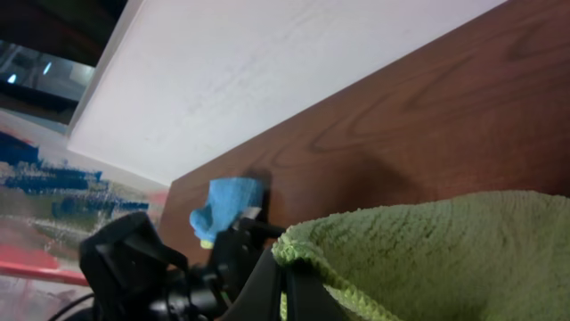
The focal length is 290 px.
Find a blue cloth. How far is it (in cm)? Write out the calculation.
Position in the image: (236, 192)
Opposite edges: (192, 226), (255, 179)
Apparent span = √((255 - 192)² + (226 - 179)²) = 79 px
Real span ≈ 16.5 cm
Depth = focal length × real span / apparent span = 290 × 16.5 / 79 = 60.6 cm
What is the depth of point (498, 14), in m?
0.386
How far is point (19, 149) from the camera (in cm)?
99.9
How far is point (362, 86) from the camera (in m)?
0.533
